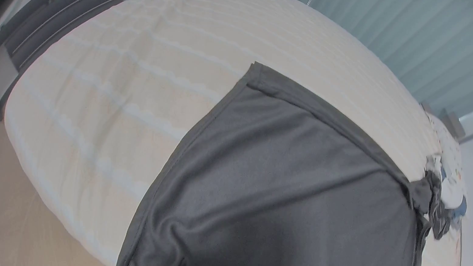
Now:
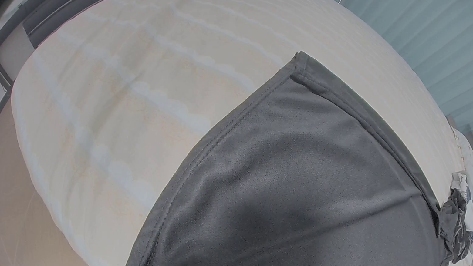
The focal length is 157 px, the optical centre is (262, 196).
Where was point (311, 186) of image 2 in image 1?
[267, 171]
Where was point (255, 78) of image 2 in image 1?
[216, 91]
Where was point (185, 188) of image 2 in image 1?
[169, 183]
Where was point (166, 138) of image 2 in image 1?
[151, 148]
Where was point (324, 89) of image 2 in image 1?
[277, 91]
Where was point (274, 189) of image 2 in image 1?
[236, 176]
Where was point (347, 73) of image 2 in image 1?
[302, 72]
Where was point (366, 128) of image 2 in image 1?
[319, 119]
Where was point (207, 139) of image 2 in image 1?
[182, 145]
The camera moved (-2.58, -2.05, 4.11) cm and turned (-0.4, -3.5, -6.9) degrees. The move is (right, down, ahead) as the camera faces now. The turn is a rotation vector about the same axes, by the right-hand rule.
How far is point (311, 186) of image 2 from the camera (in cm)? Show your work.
In image 1: (267, 171)
Lens distortion: small
Without the rotation = (267, 171) rotated by (0.4, 3.5, 6.9) degrees = (280, 171)
Disparity in x = 280 − 311 = -31 px
Pixels from centre = 280 − 262 = 18 px
Depth = (focal length × move right − pixels from centre × move ahead) / disparity = (157 × (-2.58) − 18 × 4.11) / (-31) = (-405.06 − 73.98) / (-31) = -479.04 / (-31) = 15.5 cm
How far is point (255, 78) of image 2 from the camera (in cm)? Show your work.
In image 1: (216, 91)
Lens distortion: too large to triangulate
Depth ≈ 15.7 cm
